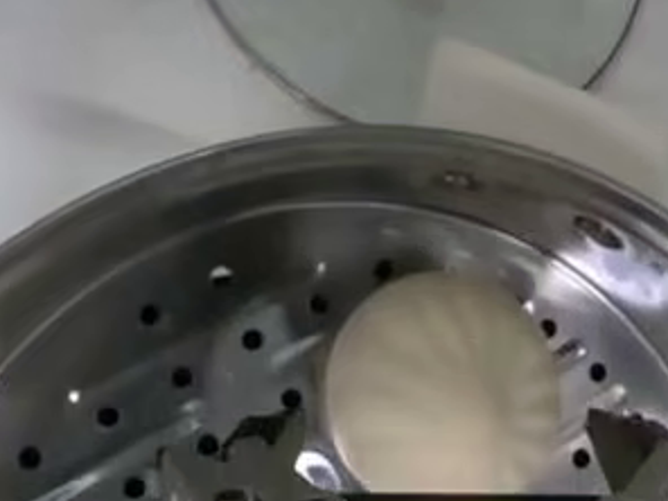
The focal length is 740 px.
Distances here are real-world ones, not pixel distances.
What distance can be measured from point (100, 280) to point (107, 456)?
6.2cm

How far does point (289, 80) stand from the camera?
1.331ft

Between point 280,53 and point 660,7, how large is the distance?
0.234m

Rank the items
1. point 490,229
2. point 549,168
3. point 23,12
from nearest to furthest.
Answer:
point 549,168, point 490,229, point 23,12

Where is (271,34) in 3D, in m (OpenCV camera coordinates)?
(-0.032, -0.117, 0.408)

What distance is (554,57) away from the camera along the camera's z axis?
416mm

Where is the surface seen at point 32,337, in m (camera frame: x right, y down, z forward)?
(-0.094, 0.027, 0.244)

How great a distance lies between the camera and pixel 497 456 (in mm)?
228

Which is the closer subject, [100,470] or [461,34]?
[100,470]

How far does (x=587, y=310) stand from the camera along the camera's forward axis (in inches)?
9.69

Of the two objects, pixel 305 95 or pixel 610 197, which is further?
pixel 305 95

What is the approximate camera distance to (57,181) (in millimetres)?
391

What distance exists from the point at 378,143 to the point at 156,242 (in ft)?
0.263

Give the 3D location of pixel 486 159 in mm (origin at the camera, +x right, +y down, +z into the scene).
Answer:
(47, -28, 220)

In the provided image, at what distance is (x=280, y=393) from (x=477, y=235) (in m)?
0.089

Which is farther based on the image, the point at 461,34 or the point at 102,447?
the point at 461,34

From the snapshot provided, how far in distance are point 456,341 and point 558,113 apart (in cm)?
7.7

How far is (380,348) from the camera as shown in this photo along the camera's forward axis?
233 mm

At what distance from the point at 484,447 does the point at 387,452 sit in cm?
3.0

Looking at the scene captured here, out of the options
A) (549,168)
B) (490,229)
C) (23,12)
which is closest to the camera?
(549,168)

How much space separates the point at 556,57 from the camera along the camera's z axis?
0.416m

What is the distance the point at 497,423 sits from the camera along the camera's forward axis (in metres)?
0.229

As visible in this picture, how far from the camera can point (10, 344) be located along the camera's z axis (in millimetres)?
241
